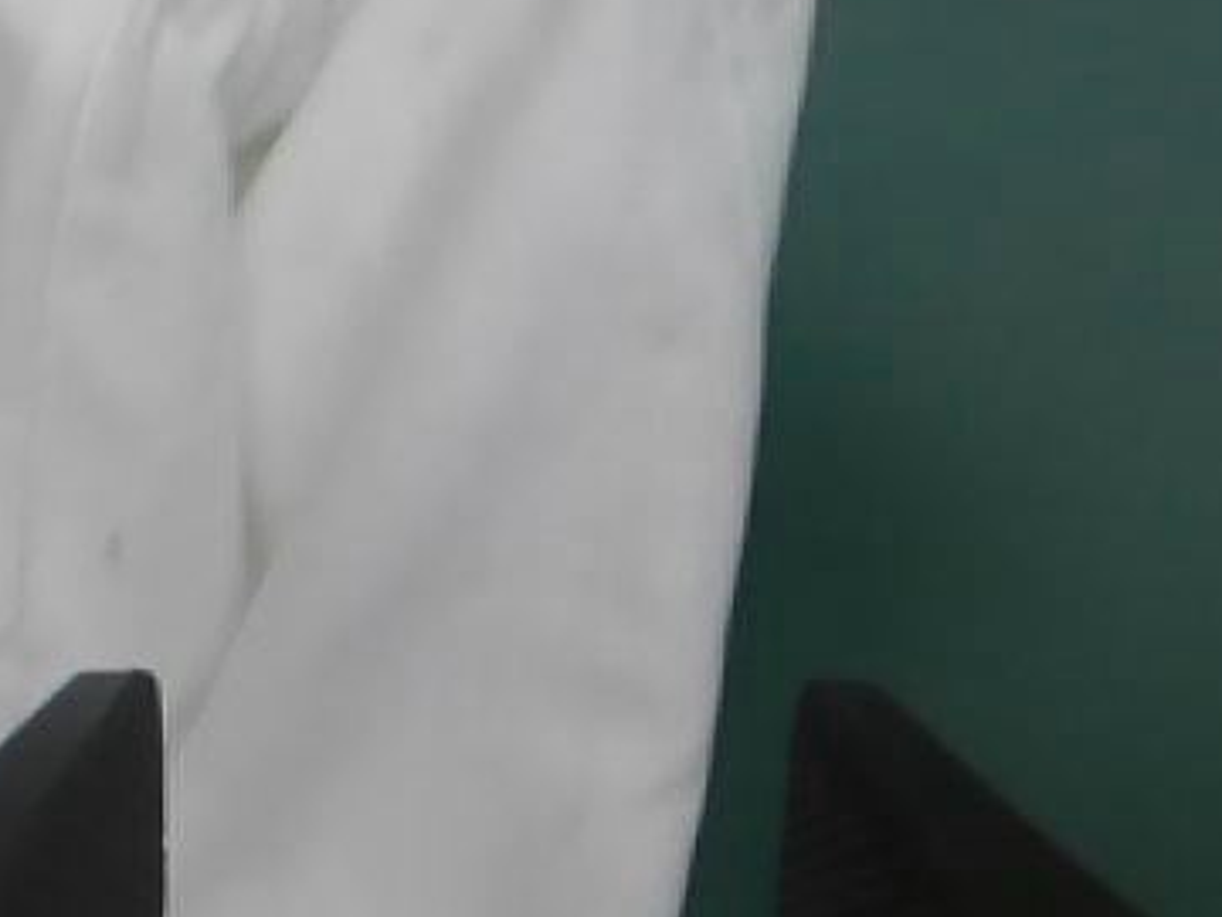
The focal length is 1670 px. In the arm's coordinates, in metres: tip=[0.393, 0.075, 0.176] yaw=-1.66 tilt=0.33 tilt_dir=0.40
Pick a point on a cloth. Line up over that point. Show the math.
Cloth: pixel (32, 181)
Spot straight below the gripper: (576, 564)
Error right in the picture ≈ -0.069 m
Error up in the picture ≈ 0.046 m
Picture right, in the arm's axes = (cos(yaw), sin(yaw)) = (cos(-1.66), sin(-1.66)) = (-0.089, -0.996)
Picture up, in the arm's axes = (-sin(yaw), cos(yaw)) = (0.996, -0.089)
Move = error right × picture right + error up × picture up = -0.069 × (-0.089, -0.996) + 0.046 × (0.996, -0.089) = (0.052, 0.065) m
Target = tip + move = (0.393, 0.075) + (0.052, 0.065) = (0.445, 0.140) m
Distance to move = √(0.052² + 0.065²) = 0.083 m
Already lined up (within 0.02 m)? 0.083 ≥ 0.02, so no
